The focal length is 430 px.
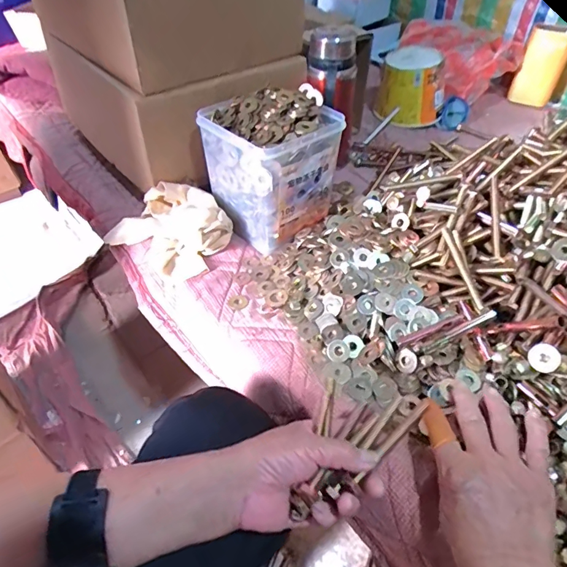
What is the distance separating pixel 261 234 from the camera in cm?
59.0

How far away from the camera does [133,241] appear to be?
2.076 ft

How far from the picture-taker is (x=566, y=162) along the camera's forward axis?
19.31 inches

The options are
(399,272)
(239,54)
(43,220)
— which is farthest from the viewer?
(43,220)

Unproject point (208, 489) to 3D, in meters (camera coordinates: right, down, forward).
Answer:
(-0.055, 0.152, 0.320)

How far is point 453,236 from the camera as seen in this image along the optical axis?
0.490 m

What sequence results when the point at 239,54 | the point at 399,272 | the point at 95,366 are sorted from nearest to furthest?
the point at 399,272 < the point at 239,54 < the point at 95,366

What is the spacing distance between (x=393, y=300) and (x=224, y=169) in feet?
0.900

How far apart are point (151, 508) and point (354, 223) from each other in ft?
1.332

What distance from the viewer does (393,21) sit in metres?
1.118

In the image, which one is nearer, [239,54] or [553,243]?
[553,243]

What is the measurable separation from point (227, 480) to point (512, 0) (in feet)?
3.573

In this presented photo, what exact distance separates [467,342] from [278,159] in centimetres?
29.7

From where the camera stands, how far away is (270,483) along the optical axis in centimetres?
33.3

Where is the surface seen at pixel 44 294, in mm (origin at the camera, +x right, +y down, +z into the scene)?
(-590, 28, 1073)

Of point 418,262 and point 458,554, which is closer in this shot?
point 458,554

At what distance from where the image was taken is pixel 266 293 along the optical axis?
1.809ft

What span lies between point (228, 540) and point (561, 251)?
43.1cm

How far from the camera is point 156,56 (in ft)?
1.727

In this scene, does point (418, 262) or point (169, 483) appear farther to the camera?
point (418, 262)

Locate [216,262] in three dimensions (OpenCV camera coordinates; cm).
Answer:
(-9.0, -2.8, 58.5)

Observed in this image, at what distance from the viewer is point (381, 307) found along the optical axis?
49.4cm

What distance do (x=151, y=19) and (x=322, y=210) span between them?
31.4 centimetres
